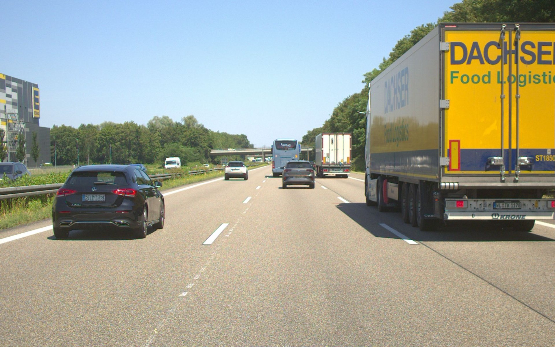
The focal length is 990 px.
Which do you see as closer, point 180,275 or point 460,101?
point 180,275

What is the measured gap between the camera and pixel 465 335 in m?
8.67

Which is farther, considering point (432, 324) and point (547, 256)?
point (547, 256)

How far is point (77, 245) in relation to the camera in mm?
17317

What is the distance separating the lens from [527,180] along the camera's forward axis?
1693 cm

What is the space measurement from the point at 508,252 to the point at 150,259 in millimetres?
5922

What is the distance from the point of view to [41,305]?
10571 mm

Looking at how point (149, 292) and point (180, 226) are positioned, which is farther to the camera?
point (180, 226)

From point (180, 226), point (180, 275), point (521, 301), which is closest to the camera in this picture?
point (521, 301)

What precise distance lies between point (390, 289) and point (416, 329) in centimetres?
283

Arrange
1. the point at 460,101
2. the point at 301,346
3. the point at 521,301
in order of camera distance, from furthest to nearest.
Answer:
the point at 460,101, the point at 521,301, the point at 301,346

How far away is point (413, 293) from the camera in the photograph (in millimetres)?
11401

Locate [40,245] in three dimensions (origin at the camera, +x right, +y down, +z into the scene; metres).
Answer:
(-4.09, 1.31, 17.24)

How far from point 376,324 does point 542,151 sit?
863cm

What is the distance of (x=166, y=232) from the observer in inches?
807

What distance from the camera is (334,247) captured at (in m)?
17.5

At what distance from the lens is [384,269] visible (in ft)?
45.5

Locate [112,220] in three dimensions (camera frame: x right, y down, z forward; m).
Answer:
(-2.79, 0.86, 16.92)

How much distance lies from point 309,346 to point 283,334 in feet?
2.52

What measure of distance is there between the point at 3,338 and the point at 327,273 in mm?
5697

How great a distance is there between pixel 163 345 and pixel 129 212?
8982mm

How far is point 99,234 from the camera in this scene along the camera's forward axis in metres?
17.1

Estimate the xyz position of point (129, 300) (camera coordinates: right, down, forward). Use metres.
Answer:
(-1.61, 1.42, 10.85)
